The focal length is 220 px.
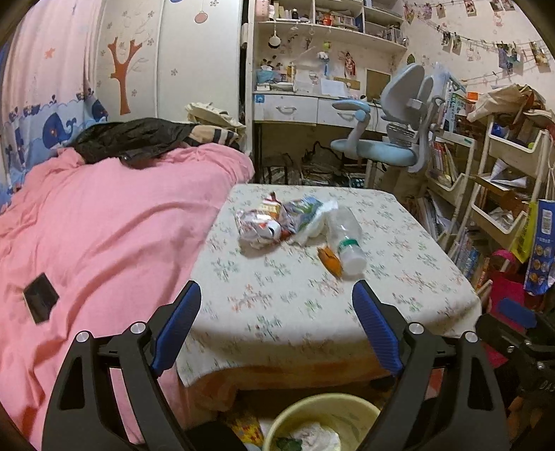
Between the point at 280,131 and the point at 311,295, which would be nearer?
the point at 311,295

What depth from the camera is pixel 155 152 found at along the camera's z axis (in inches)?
26.53

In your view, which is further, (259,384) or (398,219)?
(398,219)

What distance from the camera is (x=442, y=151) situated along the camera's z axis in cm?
84.3

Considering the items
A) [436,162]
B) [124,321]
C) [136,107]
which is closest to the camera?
[124,321]

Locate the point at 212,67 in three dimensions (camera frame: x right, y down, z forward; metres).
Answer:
(-0.407, -1.004, 1.070)

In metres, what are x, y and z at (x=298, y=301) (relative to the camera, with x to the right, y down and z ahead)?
(0.028, 0.102, 0.281)

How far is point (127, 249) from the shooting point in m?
0.265

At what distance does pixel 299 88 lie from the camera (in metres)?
1.223

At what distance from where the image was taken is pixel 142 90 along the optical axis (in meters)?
1.078

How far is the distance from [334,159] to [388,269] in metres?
1.646

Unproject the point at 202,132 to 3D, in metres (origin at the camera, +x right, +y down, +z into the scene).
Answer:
(-0.328, -0.407, 0.858)

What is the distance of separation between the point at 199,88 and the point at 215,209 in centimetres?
110.9

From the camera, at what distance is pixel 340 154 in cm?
187.8

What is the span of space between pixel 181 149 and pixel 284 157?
1233 millimetres

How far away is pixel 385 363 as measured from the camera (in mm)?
65

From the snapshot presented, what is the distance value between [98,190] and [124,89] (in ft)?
4.088

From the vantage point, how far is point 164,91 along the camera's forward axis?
111.6 cm

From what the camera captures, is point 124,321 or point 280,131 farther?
point 280,131

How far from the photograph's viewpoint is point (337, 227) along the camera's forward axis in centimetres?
36.8

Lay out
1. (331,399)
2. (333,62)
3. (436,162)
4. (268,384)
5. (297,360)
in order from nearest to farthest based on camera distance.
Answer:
(297,360)
(331,399)
(268,384)
(436,162)
(333,62)

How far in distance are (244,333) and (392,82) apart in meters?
0.955

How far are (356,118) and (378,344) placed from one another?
877 millimetres
